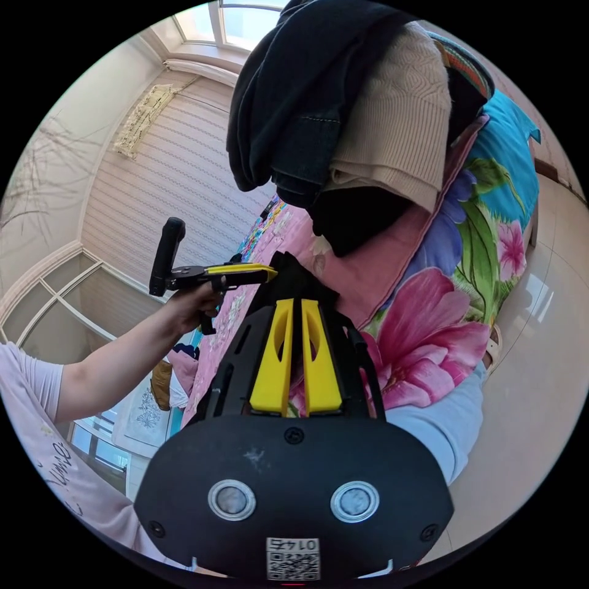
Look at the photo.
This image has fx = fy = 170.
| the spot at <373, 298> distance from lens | 203 mm |
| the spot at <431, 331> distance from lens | 161 mm |
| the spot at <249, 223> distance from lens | 2262 mm |
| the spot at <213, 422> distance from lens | 47 mm |
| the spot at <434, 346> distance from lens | 157 mm |
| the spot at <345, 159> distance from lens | 156 mm |
